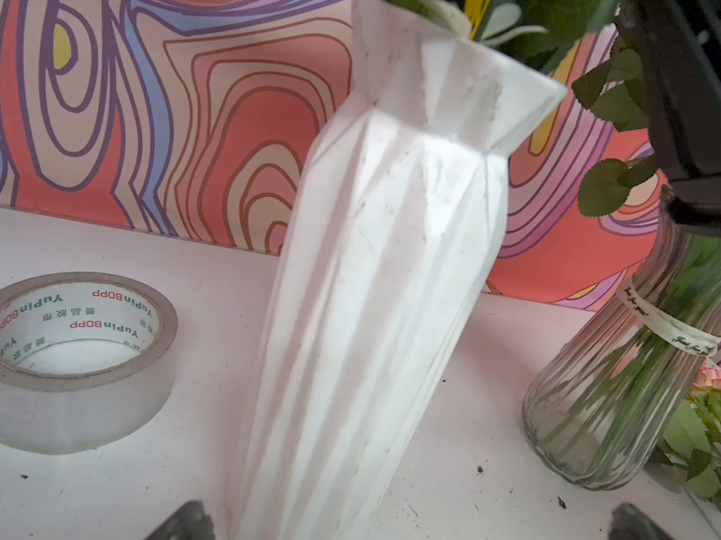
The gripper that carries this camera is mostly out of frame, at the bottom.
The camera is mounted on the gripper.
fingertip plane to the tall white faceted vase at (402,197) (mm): 59
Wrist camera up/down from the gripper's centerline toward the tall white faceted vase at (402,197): up
